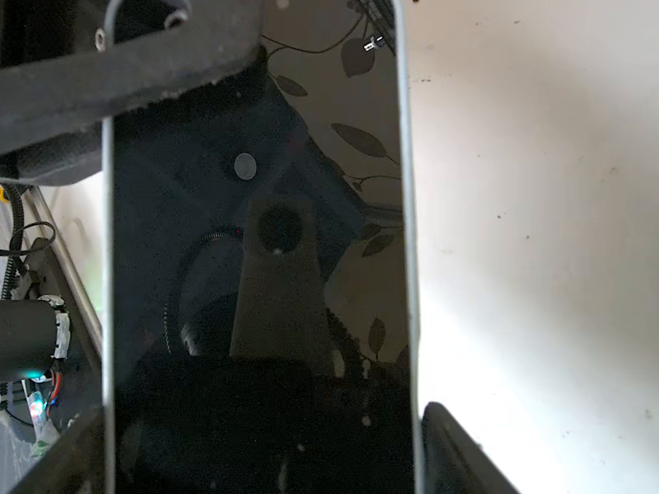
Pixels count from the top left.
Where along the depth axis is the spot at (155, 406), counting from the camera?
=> It's about 90 millimetres away.
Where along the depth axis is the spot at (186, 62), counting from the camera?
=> It's about 74 millimetres away.
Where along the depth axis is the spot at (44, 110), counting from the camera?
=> It's about 66 millimetres away.
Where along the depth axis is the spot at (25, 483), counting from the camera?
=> It's about 64 millimetres away.
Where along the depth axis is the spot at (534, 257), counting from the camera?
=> It's about 187 millimetres away.
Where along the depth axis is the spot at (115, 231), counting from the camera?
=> It's about 86 millimetres away.
